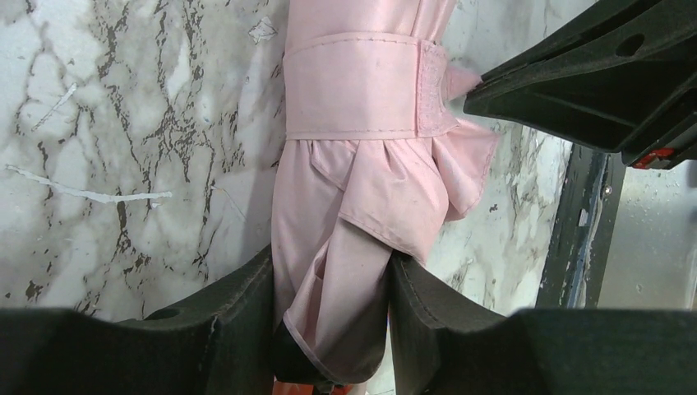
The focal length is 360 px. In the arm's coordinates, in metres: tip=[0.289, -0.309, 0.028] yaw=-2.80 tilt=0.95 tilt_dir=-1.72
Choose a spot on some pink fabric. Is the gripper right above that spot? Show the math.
Pink fabric: at (362, 206)
Spot straight below the gripper: (315, 240)
Offset right in the image ~ -0.018 m (measured parallel to the ground, though from here the point appears right of the landing spot)
Offset up in the image ~ 0.021 m
Image right, in the arm's axes = (cos(yaw), sin(yaw)) = (cos(-2.80), sin(-2.80)) = (-0.942, -0.335)
Image up, in the arm's axes = (-sin(yaw), cos(yaw)) = (0.335, -0.942)
Move = offset right * image right + offset up * image up = -0.018 * (-0.942, -0.335) + 0.021 * (0.335, -0.942) = (0.024, -0.014) m
New position = tip + move = (0.289, -0.309) + (0.024, -0.014) = (0.313, -0.323) m
Length of the move = sqrt(0.024**2 + (-0.014)**2) = 0.028 m
Lined up (within 0.02 m)? 0.028 >= 0.02, so no
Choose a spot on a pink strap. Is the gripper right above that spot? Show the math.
Pink strap: at (362, 86)
Spot straight below the gripper: (315, 240)
Offset right in the image ~ -0.018 m (measured parallel to the ground, though from here the point appears right of the landing spot)
Offset up in the image ~ 0.054 m
Image right, in the arm's axes = (cos(yaw), sin(yaw)) = (cos(-2.80), sin(-2.80)) = (-0.942, -0.335)
Image up, in the arm's axes = (-sin(yaw), cos(yaw)) = (0.335, -0.942)
Move = offset right * image right + offset up * image up = -0.018 * (-0.942, -0.335) + 0.054 * (0.335, -0.942) = (0.035, -0.045) m
New position = tip + move = (0.289, -0.309) + (0.035, -0.045) = (0.324, -0.354) m
Length of the move = sqrt(0.035**2 + (-0.045)**2) = 0.057 m
Lined up (within 0.02 m)? 0.057 >= 0.02, so no
